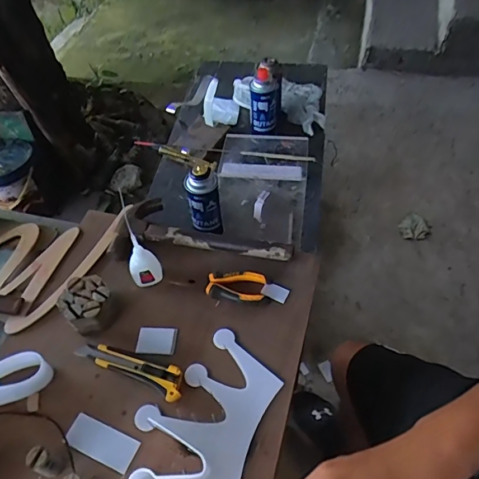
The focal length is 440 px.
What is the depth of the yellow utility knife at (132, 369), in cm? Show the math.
Edge pixels: (83, 346), (180, 396)
Physical size across the line of sight ≈ 14.9 cm
Apparent size = sqrt((180 - 83)^2 + (396 - 346)^2) = 109 px
Depth = focal length * physical size / apparent size = 440 * 14.9 / 109 = 60.1 cm
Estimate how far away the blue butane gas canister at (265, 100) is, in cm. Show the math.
Edge pixels: (266, 57), (264, 134)
Physical size across the line of sight ≈ 18.7 cm
Apparent size = sqrt((266 - 264)^2 + (134 - 57)^2) = 77 px
Depth = focal length * physical size / apparent size = 440 * 18.7 / 77 = 106.9 cm
